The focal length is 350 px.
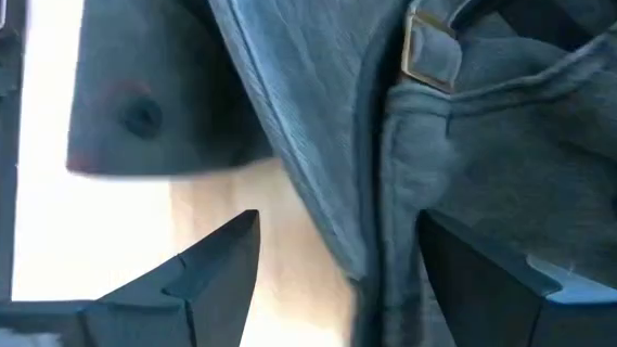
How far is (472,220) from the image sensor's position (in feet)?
0.362

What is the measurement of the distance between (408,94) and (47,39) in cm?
15.3

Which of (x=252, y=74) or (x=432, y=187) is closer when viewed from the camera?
(x=252, y=74)

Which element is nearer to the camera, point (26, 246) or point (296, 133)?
point (296, 133)

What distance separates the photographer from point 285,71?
0.075 m

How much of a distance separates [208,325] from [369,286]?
0.047 meters

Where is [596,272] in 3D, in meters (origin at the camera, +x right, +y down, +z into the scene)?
(0.084, 0.029, 0.101)

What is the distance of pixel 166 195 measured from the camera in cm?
13.3

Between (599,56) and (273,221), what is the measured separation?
0.108m

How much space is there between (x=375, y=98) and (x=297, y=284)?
67mm

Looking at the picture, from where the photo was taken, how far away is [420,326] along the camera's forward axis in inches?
4.19

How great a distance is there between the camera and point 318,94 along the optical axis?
0.272 feet

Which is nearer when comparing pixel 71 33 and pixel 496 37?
pixel 496 37

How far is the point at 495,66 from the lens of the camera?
0.358ft

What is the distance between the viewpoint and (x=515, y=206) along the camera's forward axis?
0.108 metres

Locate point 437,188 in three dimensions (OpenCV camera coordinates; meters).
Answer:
(0.041, 0.005, 0.110)

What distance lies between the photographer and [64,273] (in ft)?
0.449

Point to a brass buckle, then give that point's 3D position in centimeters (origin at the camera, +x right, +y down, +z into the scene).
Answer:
(429, 50), at (3.6, -3.6, 10.3)
